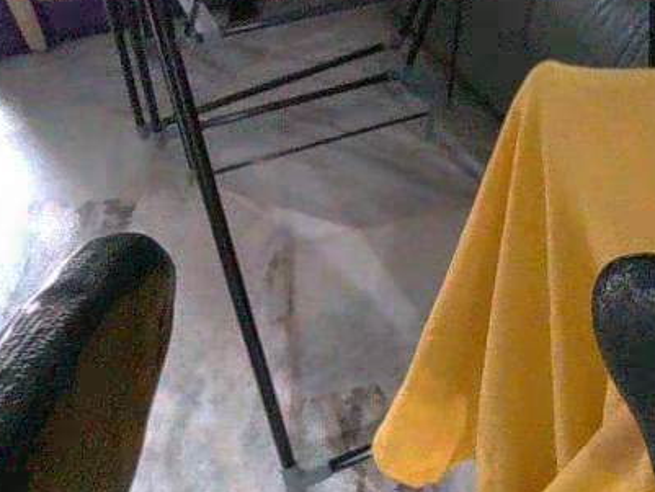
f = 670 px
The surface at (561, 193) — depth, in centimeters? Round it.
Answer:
The depth is 29 cm.
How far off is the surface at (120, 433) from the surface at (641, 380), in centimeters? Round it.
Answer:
Close to 7 cm.
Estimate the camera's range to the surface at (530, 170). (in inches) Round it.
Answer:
Somewhere near 12 in.
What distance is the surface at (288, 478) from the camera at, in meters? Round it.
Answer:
About 0.78 m.
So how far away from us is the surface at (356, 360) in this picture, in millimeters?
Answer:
Somewhere near 918 mm.
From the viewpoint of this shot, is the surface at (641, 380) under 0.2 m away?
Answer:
yes
